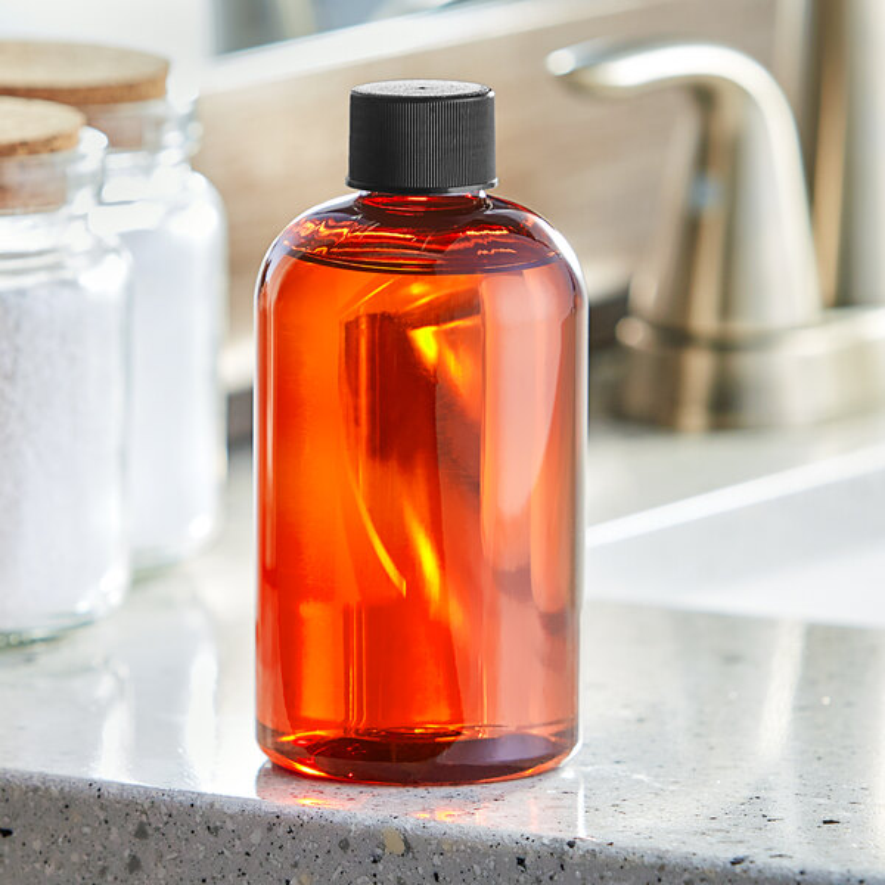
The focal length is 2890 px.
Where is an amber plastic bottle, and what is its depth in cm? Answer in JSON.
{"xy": [421, 465], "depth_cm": 54.4}
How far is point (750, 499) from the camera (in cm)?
79.7
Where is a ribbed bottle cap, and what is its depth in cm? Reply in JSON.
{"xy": [421, 136], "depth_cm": 53.3}
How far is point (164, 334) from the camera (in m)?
0.69
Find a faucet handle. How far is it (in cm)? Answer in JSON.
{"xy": [722, 195], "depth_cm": 83.9}
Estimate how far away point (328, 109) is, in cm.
82.4
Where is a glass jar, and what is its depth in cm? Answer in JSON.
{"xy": [170, 320], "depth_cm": 69.6}
